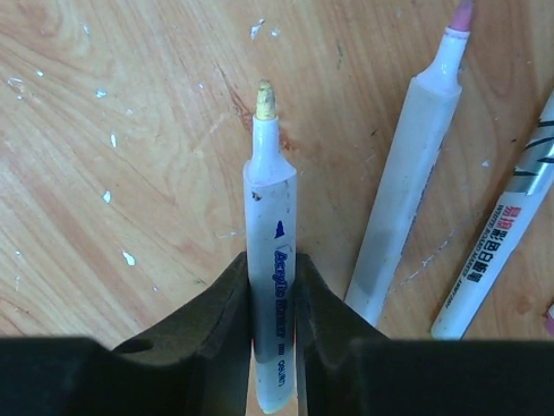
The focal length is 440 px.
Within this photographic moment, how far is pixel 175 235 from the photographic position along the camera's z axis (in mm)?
148

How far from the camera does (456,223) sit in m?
0.14

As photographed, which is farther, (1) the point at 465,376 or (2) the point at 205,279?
(2) the point at 205,279

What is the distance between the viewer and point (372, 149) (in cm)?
12.3

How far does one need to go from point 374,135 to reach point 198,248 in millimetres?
70

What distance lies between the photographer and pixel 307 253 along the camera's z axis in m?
0.15

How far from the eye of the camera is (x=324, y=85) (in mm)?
113

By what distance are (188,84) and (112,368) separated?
8.9cm

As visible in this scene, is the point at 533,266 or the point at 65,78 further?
the point at 533,266

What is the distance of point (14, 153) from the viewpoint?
0.442ft

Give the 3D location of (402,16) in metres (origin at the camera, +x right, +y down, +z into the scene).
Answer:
(0.030, -0.045, 0.102)

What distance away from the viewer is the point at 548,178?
0.366ft

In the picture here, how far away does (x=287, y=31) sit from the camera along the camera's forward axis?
10.6 cm

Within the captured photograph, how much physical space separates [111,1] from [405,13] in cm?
7.0

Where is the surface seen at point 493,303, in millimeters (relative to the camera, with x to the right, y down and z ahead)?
(77, 34, 154)

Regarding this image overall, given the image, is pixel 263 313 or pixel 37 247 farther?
pixel 37 247

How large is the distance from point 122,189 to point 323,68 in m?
0.07

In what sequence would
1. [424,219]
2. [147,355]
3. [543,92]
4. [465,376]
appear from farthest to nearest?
[424,219]
[543,92]
[147,355]
[465,376]

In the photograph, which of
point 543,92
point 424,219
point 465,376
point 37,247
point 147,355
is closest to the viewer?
point 465,376

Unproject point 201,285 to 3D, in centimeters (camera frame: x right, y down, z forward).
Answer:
(-2.7, 2.8, 16.1)

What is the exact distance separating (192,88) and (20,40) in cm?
4.5

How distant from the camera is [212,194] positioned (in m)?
0.14

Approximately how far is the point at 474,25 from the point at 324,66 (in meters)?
0.04
